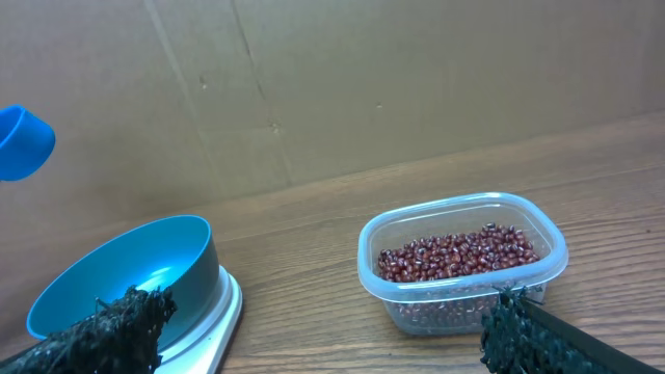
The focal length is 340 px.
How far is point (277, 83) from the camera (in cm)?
58.2
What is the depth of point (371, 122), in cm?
59.4
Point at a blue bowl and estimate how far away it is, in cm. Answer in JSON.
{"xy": [162, 255], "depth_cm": 40.3}
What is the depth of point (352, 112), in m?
0.59
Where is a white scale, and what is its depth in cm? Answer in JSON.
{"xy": [192, 354], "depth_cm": 30.7}
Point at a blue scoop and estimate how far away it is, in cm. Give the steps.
Position in the image: (26, 134)
Edges: (27, 111), (27, 176)
Size in pixels = 176 - 111 = 65 px
Physical size ≈ 7.6 cm
Distance = focal length * physical size / size in pixels = 340 * 7.6 / 65 = 39.8 cm
